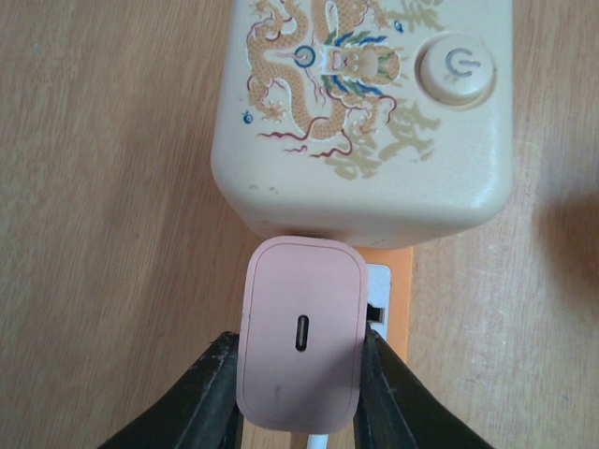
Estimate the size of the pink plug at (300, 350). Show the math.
Actual size ≈ 4.2 cm
Opposite edges: (293, 432), (311, 239)
Apparent size = sqrt((311 - 293)^2 + (432 - 239)^2) = 194 px
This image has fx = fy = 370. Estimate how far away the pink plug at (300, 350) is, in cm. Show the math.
Depth = focal length * actual size / apparent size = 370 * 4.2 / 194 = 8.0 cm
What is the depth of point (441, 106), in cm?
6.6
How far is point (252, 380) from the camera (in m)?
0.08
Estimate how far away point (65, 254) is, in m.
0.16
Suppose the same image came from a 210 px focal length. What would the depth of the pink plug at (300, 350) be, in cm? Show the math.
Depth = focal length * actual size / apparent size = 210 * 4.2 / 194 = 4.5 cm
